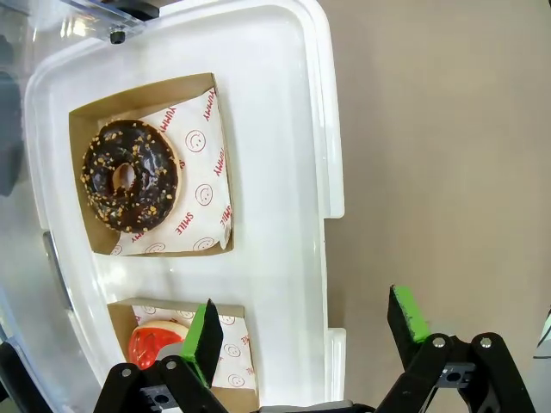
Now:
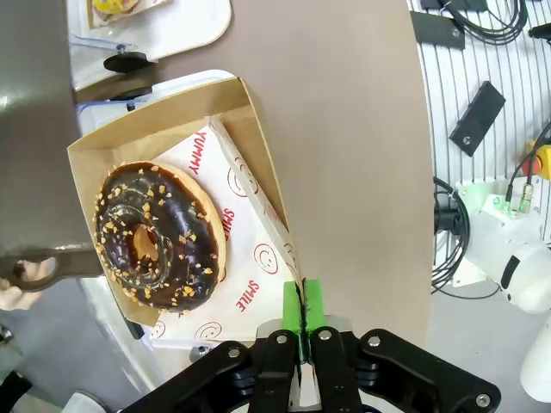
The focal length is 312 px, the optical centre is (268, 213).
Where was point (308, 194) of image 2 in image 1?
[448, 225]
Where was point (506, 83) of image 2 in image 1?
out of view
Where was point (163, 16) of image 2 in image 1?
out of view
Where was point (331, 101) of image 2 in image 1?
[486, 88]
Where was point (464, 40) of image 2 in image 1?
out of view
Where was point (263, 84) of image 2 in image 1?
[402, 43]
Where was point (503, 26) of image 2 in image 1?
out of view
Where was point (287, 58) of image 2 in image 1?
[433, 13]
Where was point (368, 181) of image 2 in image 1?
[516, 209]
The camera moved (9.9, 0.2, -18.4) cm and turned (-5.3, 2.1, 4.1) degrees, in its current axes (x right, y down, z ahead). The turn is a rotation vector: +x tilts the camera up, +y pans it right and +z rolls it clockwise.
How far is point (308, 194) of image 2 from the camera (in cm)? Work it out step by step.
Same point in image 1: (448, 225)
Lens distortion: too large to triangulate
Depth by eye ≈ 44.6 cm
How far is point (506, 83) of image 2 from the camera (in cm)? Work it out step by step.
Same point in image 1: out of view, so can't triangulate
Depth by eye ≈ 52.6 cm
